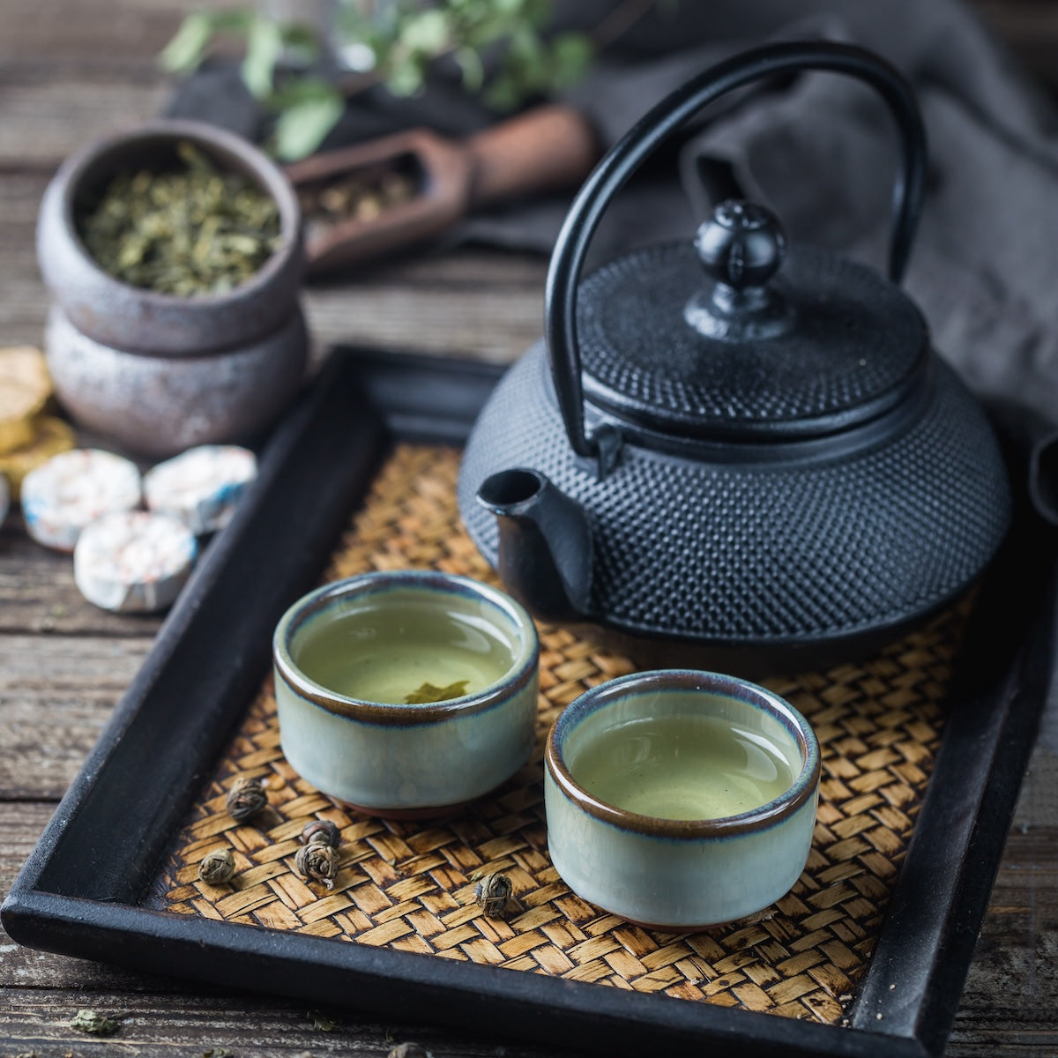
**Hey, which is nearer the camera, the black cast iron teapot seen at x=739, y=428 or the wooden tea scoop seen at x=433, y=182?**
The black cast iron teapot is nearer the lens.

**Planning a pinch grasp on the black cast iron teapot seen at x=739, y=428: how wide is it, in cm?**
17.5 cm wide.

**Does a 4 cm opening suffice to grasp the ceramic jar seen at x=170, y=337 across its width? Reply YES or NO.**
NO

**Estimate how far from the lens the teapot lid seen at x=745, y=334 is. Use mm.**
Maybe 633 mm.

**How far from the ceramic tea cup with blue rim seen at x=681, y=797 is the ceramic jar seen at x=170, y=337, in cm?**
About 26.3 cm apart.

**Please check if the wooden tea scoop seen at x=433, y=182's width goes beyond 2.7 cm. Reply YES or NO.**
YES

